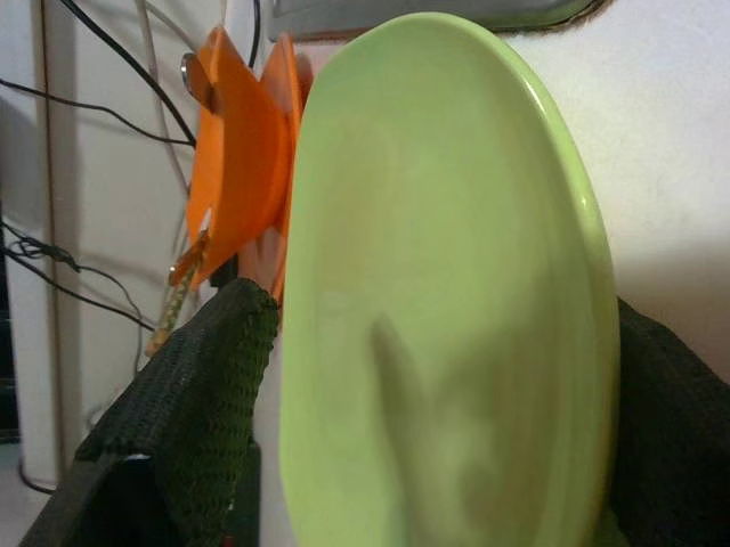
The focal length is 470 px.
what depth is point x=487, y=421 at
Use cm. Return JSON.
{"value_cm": 10.6}
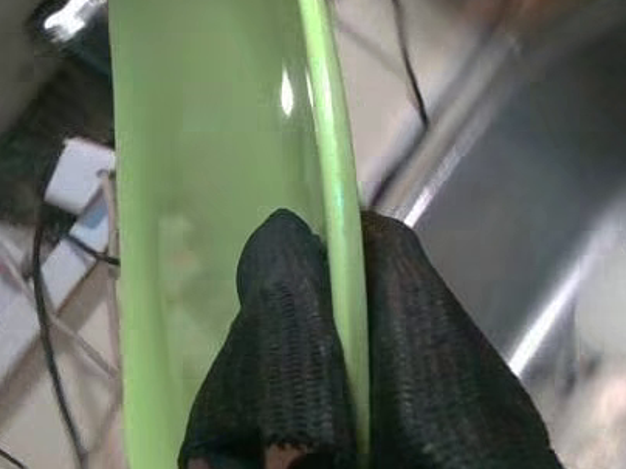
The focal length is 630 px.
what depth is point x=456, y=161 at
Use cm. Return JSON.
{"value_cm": 59.6}
